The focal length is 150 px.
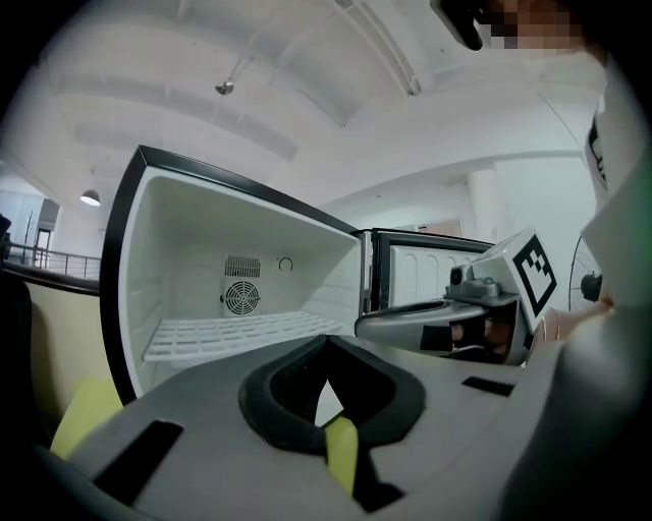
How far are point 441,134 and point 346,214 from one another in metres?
1.883

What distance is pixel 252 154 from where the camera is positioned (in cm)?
213.5

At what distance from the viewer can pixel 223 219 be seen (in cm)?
20.6

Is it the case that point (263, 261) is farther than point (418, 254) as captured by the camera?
Yes

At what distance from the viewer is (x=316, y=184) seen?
99.92 inches

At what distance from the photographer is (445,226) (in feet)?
7.298

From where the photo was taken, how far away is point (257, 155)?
2199mm

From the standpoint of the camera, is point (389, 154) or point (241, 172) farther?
point (241, 172)

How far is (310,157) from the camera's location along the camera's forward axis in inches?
99.64

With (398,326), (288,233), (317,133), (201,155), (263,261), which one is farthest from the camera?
(317,133)

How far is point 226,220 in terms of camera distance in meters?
0.210

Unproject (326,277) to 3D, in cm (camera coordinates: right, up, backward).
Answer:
(-0.2, -4.7, -39.4)

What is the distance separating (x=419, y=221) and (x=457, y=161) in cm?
118.6

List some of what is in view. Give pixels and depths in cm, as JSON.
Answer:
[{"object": "shelf", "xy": [233, 332], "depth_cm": 22.8}]

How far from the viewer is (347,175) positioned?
7.050 feet

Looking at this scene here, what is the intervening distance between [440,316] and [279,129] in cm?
303.1

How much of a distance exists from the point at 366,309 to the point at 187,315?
1.263 ft

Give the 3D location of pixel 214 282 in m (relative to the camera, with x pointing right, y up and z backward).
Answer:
(-0.253, -0.053, -0.297)
